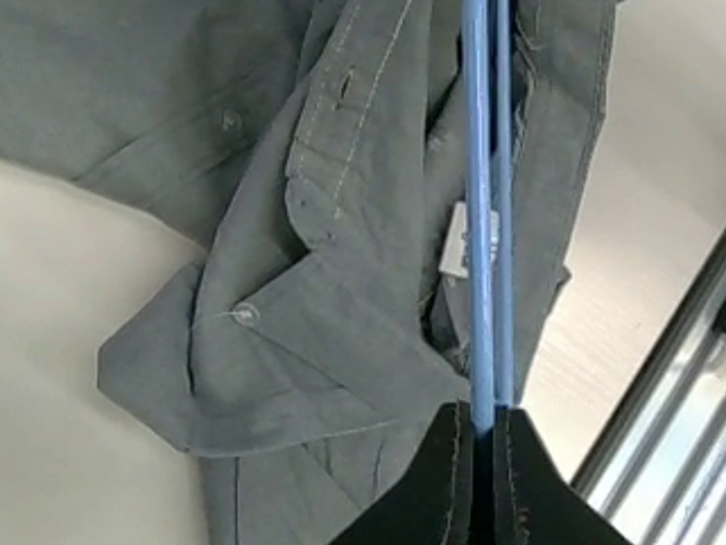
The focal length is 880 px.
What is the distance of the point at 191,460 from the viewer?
441 mm

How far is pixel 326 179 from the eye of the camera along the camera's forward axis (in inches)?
14.91

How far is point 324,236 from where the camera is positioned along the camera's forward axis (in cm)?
37.1

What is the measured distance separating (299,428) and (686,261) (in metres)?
0.254

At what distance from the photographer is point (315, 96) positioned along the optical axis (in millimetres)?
370

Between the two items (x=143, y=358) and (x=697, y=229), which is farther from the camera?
(x=697, y=229)

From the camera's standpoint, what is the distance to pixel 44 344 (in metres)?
0.440

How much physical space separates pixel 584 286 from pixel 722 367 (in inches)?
3.79

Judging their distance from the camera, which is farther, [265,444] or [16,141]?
[16,141]

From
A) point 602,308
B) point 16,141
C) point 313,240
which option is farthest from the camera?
point 602,308

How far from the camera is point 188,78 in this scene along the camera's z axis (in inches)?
17.89

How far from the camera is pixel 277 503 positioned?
41.9 centimetres

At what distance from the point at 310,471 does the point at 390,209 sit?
133mm

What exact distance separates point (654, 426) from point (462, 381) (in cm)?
15.0

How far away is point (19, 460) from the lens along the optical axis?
430 mm

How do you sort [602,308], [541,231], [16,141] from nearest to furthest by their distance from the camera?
[541,231] → [16,141] → [602,308]

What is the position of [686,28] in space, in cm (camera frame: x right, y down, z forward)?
(19.7, -14.9, 51.9)

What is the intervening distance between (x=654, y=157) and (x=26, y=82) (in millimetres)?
332

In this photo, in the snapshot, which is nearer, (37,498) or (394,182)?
(394,182)

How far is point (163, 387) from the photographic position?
36.6 cm

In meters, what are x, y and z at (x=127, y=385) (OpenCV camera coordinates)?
(-0.089, 0.044, 0.355)

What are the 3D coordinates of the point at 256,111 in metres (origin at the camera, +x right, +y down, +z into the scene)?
(-0.052, -0.081, 0.464)

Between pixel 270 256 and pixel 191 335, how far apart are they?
0.048 m
